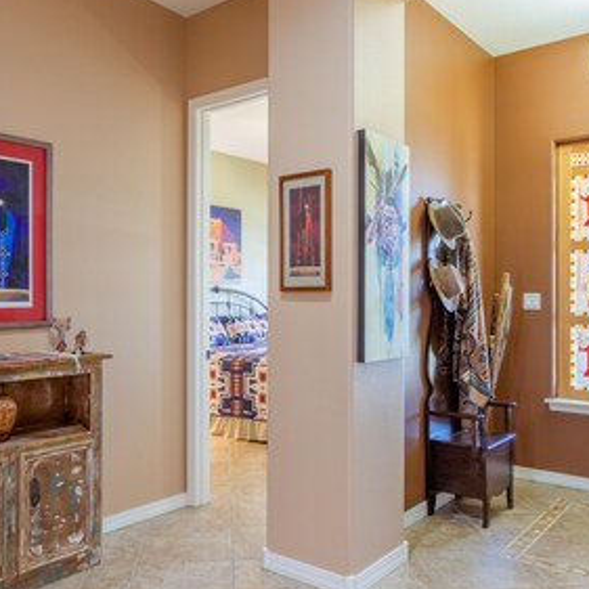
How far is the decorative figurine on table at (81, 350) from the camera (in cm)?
295.1
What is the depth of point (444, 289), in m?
3.47
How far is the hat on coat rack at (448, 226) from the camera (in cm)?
353.5
